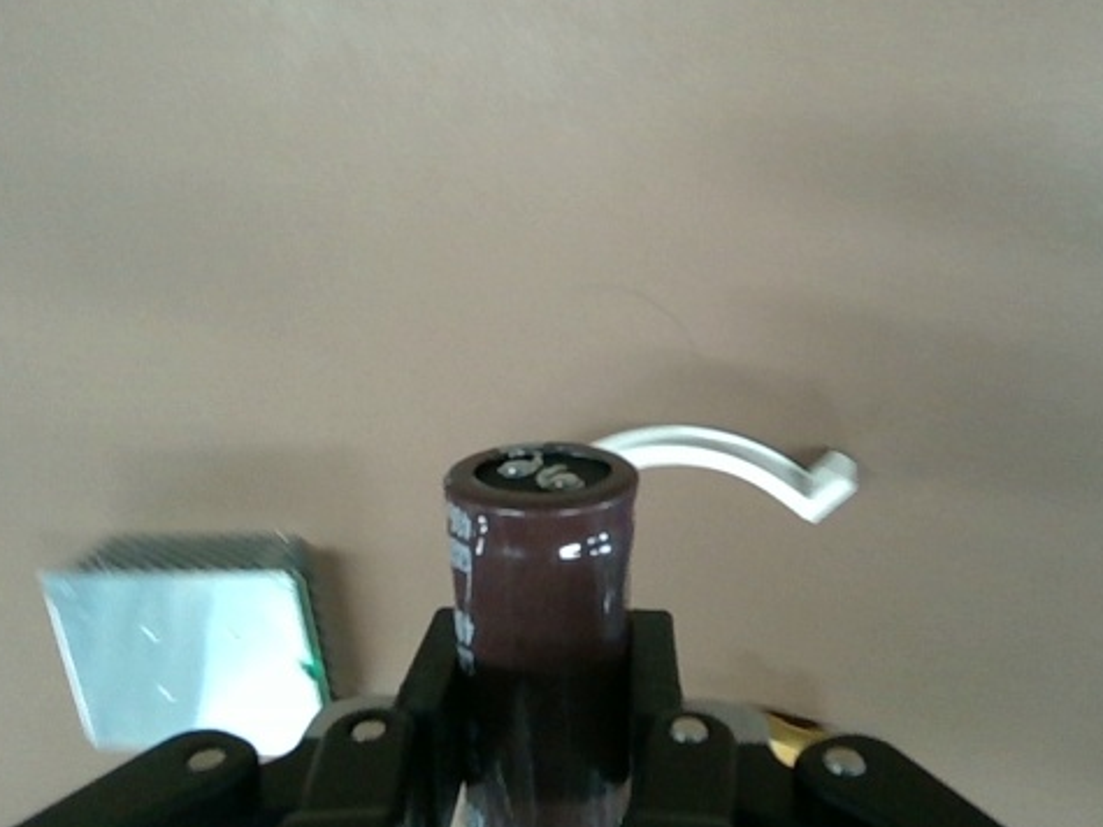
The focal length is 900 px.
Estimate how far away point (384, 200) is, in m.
0.391
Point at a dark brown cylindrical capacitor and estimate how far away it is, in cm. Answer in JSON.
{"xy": [539, 514], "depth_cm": 12.7}
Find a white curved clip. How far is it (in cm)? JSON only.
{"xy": [818, 491], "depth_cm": 37.7}
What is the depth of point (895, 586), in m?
0.409
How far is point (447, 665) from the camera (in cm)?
13.9
